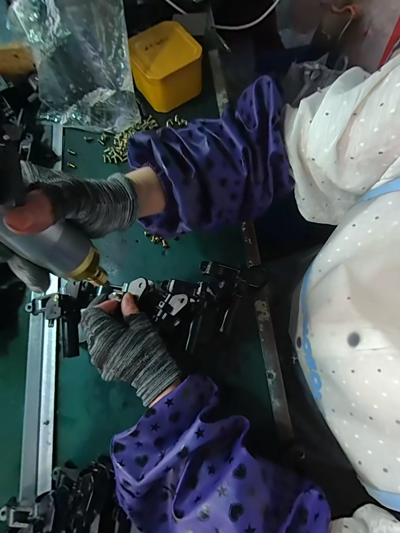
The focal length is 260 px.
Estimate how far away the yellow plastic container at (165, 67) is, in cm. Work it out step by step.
Edge pixels: (166, 21), (166, 112)
Actual size ≈ 15.0 cm
Size in the image = 112 - 21 = 91 px
Distance from the camera = focal length × actual size / size in the image = 260 × 15.0 / 91 = 42.9 cm
